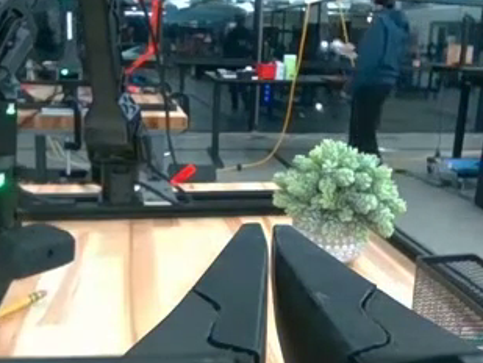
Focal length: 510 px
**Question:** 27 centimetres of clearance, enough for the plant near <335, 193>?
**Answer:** Yes.

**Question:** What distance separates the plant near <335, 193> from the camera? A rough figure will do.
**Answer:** 56 centimetres.

